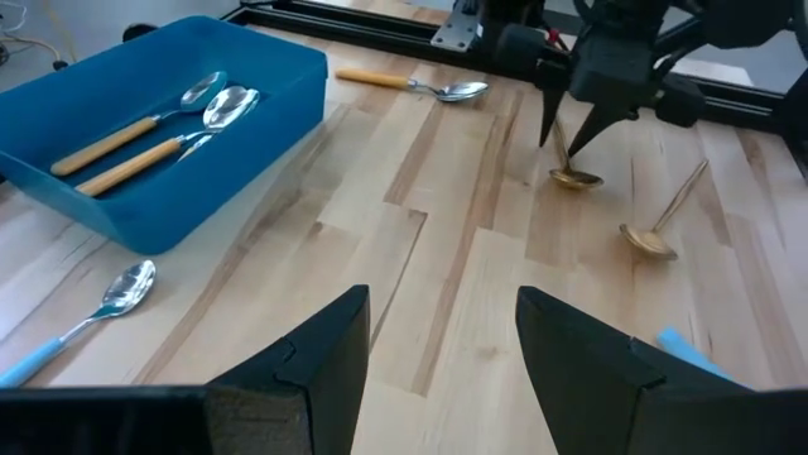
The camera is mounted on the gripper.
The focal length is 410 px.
Which direction should the thin gold spoon handle @ column 688, row 185 be nudged, left or right, to bring it sideways toward the orange handle @ column 383, row 80 in the picture?
[a] left
[b] right
=> [a] left
Suppose a toss meant for the orange handle @ column 383, row 80 hit the thin gold spoon handle @ column 688, row 185 instead. Did it go wide to the right or left of the target, as seen by the camera?
[a] right
[b] left
=> [a] right
